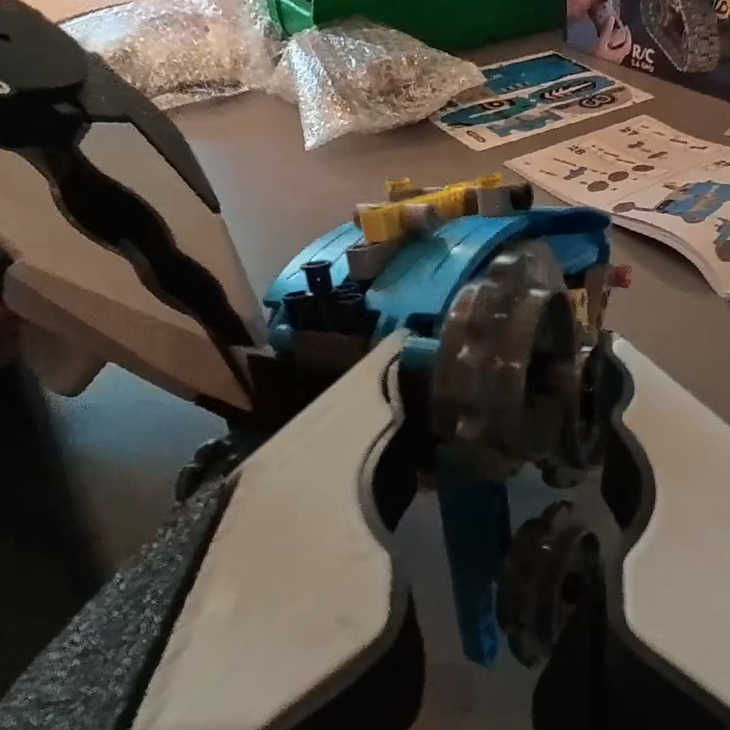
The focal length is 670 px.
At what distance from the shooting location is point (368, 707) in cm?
6.9

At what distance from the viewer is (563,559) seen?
0.143 m

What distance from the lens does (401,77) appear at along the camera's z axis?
0.463m

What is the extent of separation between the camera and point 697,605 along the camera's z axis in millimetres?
66

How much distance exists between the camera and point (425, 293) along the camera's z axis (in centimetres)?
15.5

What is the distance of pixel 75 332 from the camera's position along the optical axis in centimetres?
19.1

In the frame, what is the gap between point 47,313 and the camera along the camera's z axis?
0.190m

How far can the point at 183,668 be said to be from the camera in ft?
0.238

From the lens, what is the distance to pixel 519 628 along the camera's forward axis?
5.65 inches
